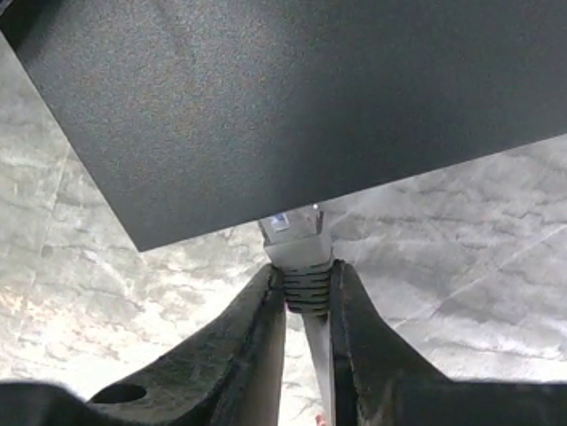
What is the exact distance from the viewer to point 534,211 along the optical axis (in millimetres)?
141

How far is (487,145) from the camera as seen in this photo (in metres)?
0.106

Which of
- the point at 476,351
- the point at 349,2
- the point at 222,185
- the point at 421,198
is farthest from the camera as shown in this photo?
the point at 476,351

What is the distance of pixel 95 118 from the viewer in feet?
0.364

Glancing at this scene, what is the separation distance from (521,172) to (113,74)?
0.087 m

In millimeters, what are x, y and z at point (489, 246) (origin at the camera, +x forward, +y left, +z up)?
(148, -49, -8)

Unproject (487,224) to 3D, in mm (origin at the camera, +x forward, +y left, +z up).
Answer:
(145, -48, -3)

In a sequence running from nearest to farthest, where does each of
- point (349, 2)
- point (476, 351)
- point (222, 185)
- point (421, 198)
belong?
point (349, 2) → point (222, 185) → point (421, 198) → point (476, 351)

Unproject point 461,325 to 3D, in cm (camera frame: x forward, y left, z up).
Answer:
(16.3, -4.7, -2.9)

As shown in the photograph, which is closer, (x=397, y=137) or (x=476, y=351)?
(x=397, y=137)

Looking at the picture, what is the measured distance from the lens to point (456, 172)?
5.45 inches

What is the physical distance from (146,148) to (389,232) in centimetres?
6.3

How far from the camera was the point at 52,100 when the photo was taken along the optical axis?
4.29 inches

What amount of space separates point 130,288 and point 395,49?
102mm

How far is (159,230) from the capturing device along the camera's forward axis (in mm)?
124

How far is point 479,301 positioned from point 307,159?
7.1 cm

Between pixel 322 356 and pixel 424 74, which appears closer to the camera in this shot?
pixel 424 74

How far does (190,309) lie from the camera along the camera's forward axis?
171 millimetres

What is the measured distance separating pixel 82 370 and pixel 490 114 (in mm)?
142

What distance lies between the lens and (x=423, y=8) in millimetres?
96

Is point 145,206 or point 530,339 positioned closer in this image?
point 145,206

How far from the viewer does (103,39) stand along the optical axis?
0.336ft

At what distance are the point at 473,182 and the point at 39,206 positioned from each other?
0.342ft
